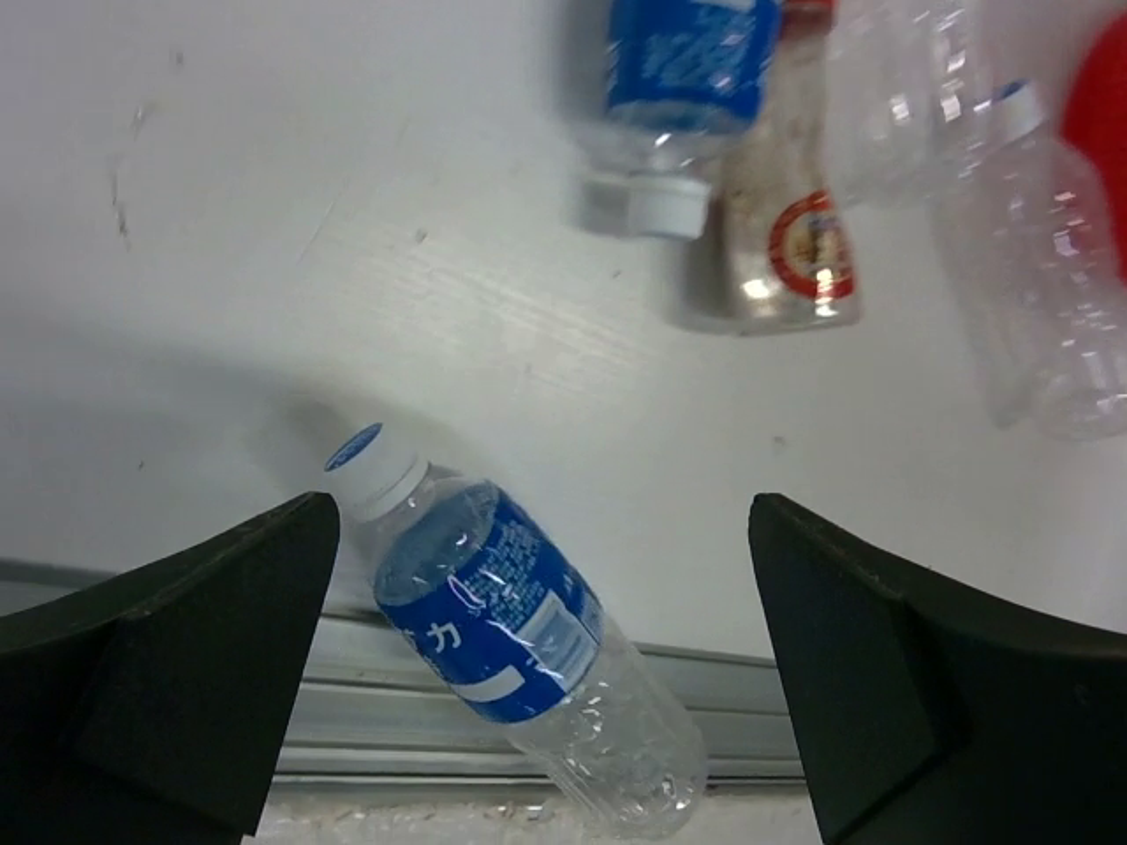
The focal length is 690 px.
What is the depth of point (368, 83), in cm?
23.9
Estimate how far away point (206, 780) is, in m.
0.098
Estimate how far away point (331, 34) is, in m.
0.231
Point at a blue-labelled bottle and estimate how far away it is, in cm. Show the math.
Location: (687, 60)
Edge pixels: (607, 95), (750, 126)
Apparent size = √((750 − 607)² + (126 − 95)²) = 146 px
Actual size ≈ 5.4 cm
Depth = focal length × actual size / apparent size = 690 × 5.4 / 146 = 25.5 cm
